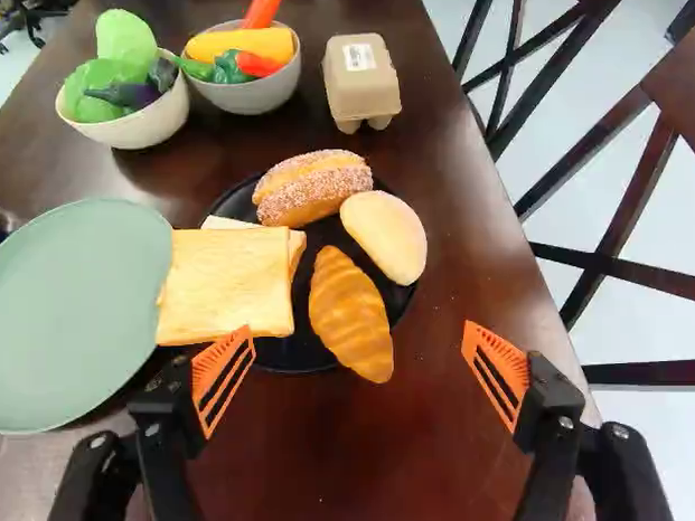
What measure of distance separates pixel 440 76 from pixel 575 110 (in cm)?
164.2

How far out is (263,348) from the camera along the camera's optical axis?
0.850ft

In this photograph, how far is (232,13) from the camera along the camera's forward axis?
0.577m

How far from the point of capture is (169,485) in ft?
0.279

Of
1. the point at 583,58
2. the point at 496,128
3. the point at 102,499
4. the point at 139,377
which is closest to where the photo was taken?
the point at 102,499

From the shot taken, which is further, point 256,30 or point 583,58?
point 583,58

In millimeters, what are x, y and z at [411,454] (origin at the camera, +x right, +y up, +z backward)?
(55, -167, -217)

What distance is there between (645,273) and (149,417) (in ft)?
1.711

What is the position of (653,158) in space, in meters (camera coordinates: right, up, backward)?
(0.401, 0.136, -0.323)

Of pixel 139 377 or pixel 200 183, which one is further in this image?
pixel 200 183

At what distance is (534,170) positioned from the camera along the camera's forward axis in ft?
4.216

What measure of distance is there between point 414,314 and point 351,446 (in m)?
0.134

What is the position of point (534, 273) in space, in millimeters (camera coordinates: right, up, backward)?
(208, -14, -285)

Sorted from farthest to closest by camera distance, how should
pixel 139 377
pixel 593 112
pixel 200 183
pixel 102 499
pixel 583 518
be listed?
1. pixel 593 112
2. pixel 200 183
3. pixel 139 377
4. pixel 583 518
5. pixel 102 499

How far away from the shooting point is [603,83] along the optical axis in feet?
5.202

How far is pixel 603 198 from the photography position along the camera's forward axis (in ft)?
3.911

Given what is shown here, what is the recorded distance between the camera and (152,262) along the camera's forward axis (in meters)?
0.306

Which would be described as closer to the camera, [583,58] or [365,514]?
[365,514]

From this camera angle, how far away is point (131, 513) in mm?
210

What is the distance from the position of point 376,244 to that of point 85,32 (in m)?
0.794

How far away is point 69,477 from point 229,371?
2.75 inches

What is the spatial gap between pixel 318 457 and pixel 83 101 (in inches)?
18.67

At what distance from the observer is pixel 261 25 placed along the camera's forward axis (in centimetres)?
41.2
